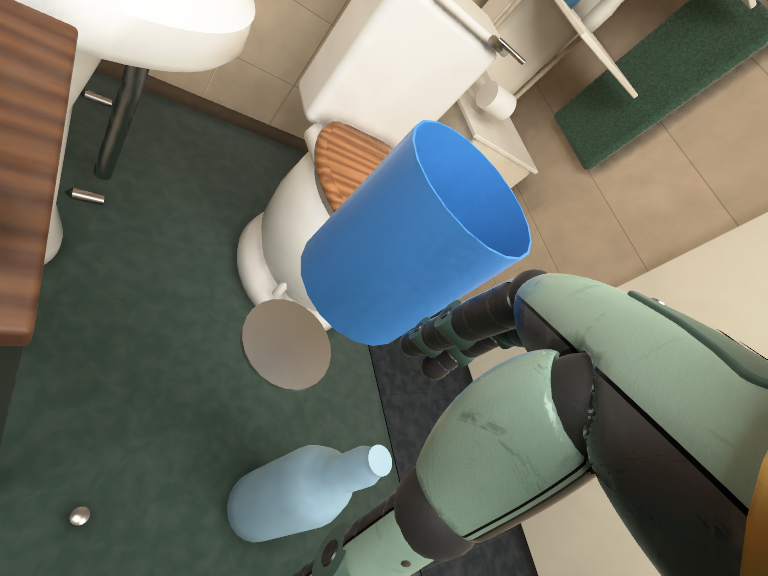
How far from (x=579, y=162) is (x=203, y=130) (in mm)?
1609

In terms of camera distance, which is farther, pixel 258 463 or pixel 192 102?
pixel 192 102

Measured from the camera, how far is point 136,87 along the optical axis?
1.014 meters

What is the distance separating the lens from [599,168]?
1.775 m

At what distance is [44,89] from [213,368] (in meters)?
0.979

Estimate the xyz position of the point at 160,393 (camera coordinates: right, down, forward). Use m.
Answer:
(-0.613, 0.289, 1.158)

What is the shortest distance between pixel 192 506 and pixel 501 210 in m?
1.168

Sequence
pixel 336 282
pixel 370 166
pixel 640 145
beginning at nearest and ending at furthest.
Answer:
pixel 336 282, pixel 370 166, pixel 640 145

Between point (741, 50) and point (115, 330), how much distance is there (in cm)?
213.8

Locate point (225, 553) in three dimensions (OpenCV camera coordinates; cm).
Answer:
(-40.2, 67.4, 107.2)

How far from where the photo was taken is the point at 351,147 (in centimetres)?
132.5

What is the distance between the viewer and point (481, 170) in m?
0.245

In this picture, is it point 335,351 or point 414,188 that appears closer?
point 414,188

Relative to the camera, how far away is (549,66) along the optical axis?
5.849 feet

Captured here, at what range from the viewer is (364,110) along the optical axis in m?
1.347

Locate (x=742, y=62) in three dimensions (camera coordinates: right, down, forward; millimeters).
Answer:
(1205, -758, 1419)

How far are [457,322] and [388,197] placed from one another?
77 mm

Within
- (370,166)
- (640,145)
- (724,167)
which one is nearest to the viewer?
(370,166)

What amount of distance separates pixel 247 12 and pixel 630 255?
1541 mm

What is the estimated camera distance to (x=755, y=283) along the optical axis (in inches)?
50.27

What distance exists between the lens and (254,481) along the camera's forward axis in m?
1.057

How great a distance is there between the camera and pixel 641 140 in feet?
5.461

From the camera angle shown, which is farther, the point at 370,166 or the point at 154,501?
the point at 370,166
